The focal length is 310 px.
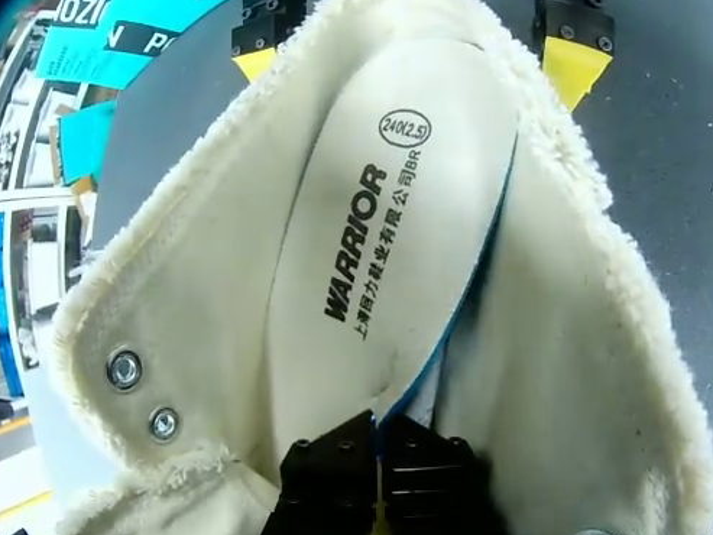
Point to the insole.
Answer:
(383, 239)

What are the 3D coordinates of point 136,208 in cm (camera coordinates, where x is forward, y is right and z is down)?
(21.9, -19.6, -5.9)

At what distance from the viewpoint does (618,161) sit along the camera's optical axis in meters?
0.073

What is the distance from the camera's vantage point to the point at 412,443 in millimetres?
77

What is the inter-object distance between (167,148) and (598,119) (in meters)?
0.261

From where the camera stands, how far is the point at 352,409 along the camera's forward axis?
9.9 centimetres

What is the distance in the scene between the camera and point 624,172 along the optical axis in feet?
0.238

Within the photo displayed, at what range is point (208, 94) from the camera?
6.55 inches

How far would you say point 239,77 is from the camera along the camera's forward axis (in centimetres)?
15.2

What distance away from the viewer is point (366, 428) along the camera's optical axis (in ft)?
0.287

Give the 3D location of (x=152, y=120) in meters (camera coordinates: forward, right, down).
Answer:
(0.209, -0.185, -0.139)

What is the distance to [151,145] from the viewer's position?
0.206 m
